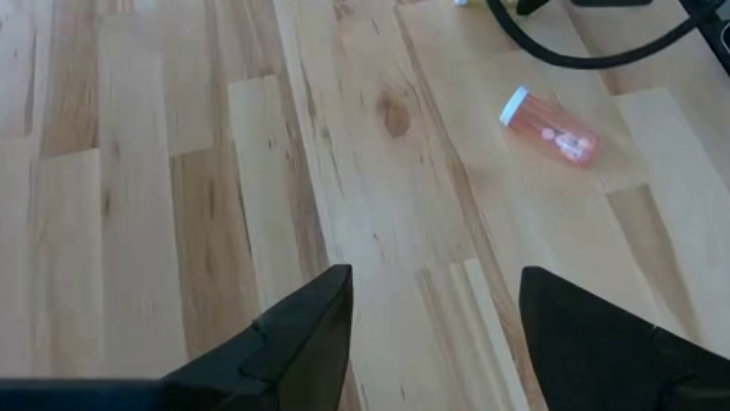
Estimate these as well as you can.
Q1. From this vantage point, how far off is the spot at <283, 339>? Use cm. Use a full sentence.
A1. Relative to the camera, the spot at <283, 339> sits at a depth of 7cm.

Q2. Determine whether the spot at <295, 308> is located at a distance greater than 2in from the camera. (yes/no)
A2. Yes

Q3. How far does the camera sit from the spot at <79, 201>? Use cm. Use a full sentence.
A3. The depth of the spot at <79, 201> is 31cm.

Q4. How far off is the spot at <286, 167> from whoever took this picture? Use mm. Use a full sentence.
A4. The range from the camera to the spot at <286, 167> is 314mm.

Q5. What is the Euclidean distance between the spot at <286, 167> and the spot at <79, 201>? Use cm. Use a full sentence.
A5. A string stretched from the spot at <286, 167> to the spot at <79, 201> would measure 13cm.

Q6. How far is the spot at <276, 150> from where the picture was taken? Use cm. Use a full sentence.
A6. Relative to the camera, the spot at <276, 150> sits at a depth of 32cm.

